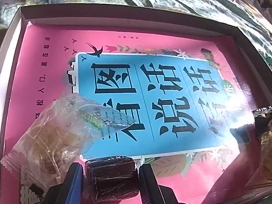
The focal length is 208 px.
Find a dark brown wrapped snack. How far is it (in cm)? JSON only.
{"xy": [111, 178], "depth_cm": 11.7}
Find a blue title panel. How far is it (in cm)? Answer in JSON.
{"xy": [150, 100], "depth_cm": 18.4}
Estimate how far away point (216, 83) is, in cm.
21.4
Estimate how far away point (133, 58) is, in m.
0.212
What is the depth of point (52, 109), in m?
0.124
